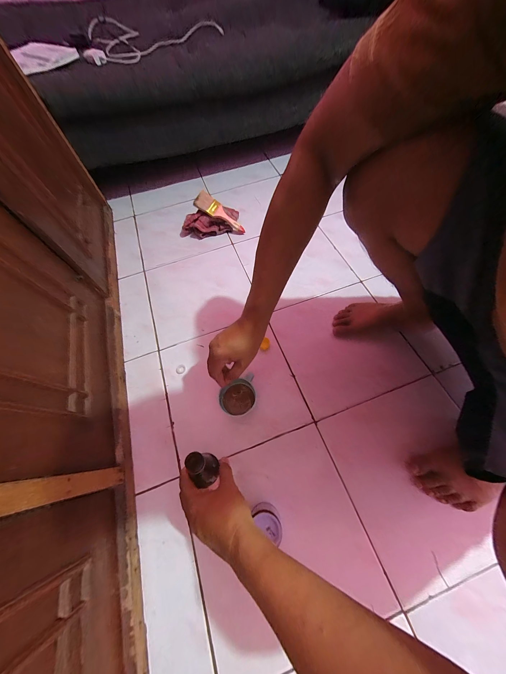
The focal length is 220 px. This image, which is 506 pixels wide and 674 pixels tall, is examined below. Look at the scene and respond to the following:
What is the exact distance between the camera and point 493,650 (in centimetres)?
32.0

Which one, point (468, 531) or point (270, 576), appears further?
point (468, 531)

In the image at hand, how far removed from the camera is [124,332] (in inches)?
24.89

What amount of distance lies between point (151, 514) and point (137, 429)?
0.166 meters

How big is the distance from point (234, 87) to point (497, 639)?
52.19 inches

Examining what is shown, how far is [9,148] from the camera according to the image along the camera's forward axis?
0.433 m

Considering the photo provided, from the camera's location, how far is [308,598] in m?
0.184

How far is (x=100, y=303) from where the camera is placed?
0.593 metres

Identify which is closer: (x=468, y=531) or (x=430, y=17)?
(x=430, y=17)

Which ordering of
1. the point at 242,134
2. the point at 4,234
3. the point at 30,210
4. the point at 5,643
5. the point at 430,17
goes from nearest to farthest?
the point at 430,17, the point at 5,643, the point at 4,234, the point at 30,210, the point at 242,134

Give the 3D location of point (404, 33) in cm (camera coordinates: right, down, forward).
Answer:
(11.8, -23.5, 17.1)

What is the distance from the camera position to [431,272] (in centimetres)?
29.0

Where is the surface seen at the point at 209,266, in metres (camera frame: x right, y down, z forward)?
(-0.141, -0.228, 0.715)

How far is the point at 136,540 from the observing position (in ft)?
1.315

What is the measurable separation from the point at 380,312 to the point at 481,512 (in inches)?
16.14

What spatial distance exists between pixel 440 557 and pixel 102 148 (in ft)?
4.407

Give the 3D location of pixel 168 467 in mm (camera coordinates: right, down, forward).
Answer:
(-174, 270, 456)

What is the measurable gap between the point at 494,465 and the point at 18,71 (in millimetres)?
1290

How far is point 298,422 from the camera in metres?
0.484

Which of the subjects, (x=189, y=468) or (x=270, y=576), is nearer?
(x=270, y=576)

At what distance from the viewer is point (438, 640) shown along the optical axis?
342mm

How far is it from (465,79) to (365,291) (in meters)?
0.479

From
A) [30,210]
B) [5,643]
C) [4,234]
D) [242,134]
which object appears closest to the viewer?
[5,643]
